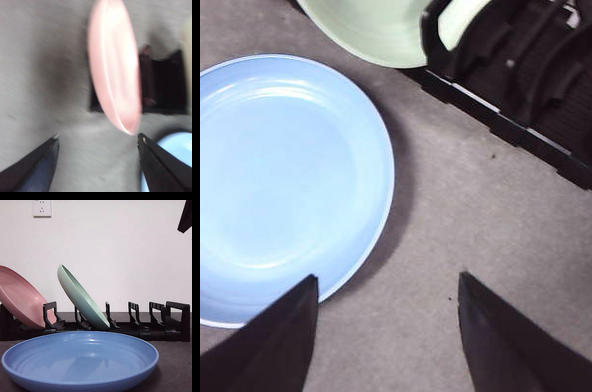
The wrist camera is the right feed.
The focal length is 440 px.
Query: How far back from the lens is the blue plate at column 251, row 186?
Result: Approximately 32.2 centimeters.
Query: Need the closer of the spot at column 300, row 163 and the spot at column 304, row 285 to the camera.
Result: The spot at column 304, row 285.
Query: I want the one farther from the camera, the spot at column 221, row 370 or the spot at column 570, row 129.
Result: The spot at column 570, row 129.
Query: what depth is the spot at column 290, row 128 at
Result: Approximately 33.3 centimeters.
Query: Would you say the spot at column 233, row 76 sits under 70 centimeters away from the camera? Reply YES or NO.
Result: YES.
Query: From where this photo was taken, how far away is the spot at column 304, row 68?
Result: Approximately 32.9 centimeters.
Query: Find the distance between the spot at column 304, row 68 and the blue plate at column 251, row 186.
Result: Approximately 9.7 centimeters.
